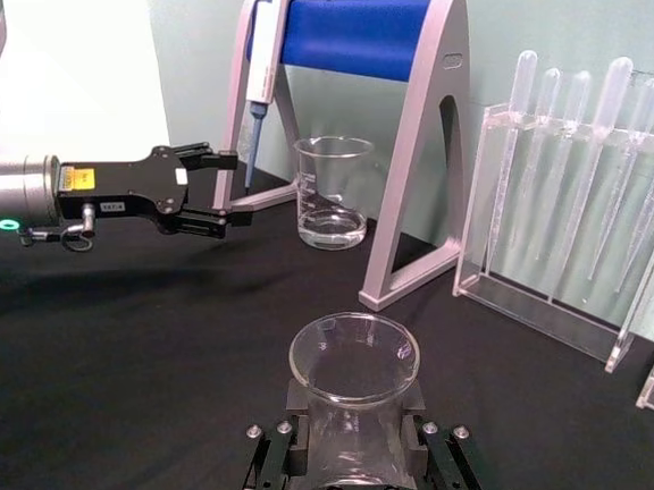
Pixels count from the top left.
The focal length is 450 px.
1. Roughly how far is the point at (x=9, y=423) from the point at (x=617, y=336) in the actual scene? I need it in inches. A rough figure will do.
Around 19 inches.
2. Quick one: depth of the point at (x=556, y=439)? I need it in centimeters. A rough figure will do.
Around 30 centimeters.
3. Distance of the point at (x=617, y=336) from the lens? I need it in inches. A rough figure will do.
Around 15 inches.
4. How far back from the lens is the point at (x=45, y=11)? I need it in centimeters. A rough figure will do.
Around 86 centimeters.
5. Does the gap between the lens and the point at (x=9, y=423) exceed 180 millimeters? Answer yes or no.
Yes.
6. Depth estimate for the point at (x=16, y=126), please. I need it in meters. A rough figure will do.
Around 0.90 meters.
